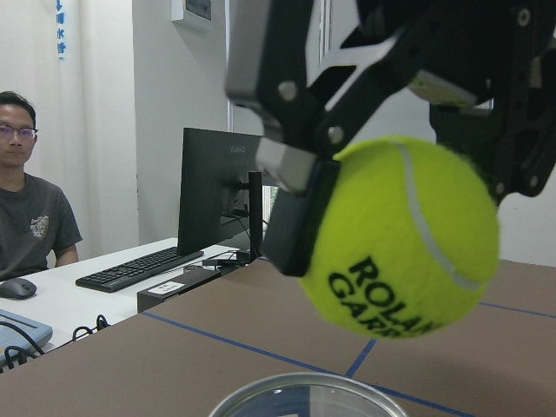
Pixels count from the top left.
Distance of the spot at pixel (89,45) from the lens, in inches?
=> It's 90.0 inches away.
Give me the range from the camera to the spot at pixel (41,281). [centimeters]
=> 118.2 centimeters.
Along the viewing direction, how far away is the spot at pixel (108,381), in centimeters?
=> 52.8 centimeters, roughly.
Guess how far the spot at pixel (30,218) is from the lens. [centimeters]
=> It's 149.9 centimeters away.
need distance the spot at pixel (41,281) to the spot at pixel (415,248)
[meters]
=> It comes to 1.316 meters.
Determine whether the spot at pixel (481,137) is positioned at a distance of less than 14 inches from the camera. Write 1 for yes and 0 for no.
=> 1
